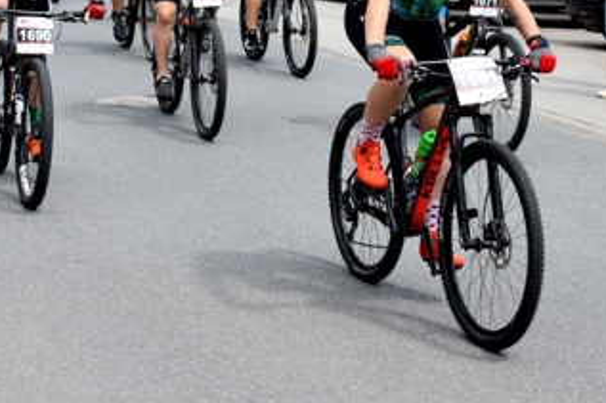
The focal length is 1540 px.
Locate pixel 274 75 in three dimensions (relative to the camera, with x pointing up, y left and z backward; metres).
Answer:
(1.16, 0.26, -14.09)

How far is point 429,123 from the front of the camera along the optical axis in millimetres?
6334

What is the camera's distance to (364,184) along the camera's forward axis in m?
6.57

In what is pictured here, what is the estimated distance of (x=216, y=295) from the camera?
658 cm

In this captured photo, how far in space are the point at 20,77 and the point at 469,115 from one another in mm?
3233

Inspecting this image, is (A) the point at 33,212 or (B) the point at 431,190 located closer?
(B) the point at 431,190

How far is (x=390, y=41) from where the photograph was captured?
6454 millimetres

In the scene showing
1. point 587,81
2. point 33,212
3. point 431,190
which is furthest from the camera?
point 587,81

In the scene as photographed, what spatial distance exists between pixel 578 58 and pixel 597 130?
538 cm

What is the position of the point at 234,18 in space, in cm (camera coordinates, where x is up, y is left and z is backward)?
(241, 90, -2016)

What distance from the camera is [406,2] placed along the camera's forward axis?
257 inches

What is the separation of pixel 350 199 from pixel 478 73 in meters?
1.22

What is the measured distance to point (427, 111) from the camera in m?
6.33

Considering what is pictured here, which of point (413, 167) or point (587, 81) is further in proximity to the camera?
point (587, 81)

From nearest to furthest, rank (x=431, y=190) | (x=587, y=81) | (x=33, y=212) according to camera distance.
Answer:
(x=431, y=190) < (x=33, y=212) < (x=587, y=81)

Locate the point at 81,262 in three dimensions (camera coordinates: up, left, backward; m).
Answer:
(-0.28, 1.02, -7.12)

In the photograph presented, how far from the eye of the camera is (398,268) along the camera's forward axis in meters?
7.23

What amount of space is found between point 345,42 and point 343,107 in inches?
208

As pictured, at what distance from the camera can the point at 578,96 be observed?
13.5 meters

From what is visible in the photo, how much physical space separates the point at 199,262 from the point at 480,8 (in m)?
4.26

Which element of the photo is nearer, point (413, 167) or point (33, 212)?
point (413, 167)

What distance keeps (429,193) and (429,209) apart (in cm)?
7

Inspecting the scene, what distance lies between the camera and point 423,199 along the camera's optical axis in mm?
6169
